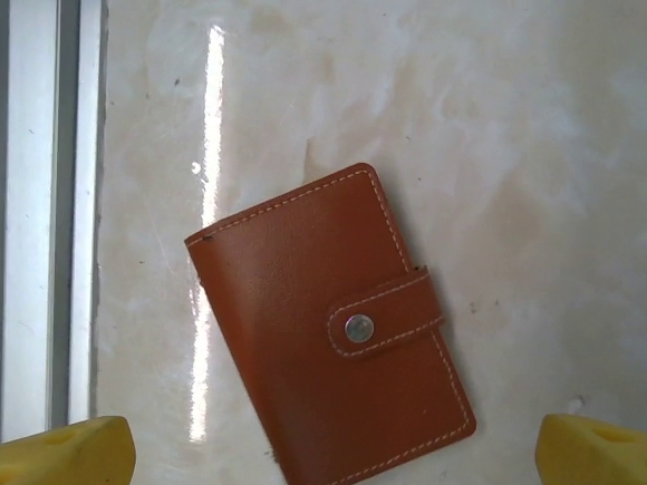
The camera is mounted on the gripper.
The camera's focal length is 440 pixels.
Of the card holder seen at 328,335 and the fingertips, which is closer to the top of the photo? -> The card holder seen at 328,335
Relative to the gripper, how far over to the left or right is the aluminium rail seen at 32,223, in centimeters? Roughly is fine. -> Left: 12 cm
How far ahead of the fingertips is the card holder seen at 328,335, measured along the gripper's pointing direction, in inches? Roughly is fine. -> 2 in
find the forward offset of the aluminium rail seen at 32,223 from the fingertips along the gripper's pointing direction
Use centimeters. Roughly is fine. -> 9 cm
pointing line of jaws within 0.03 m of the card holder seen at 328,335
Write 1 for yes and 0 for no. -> 1
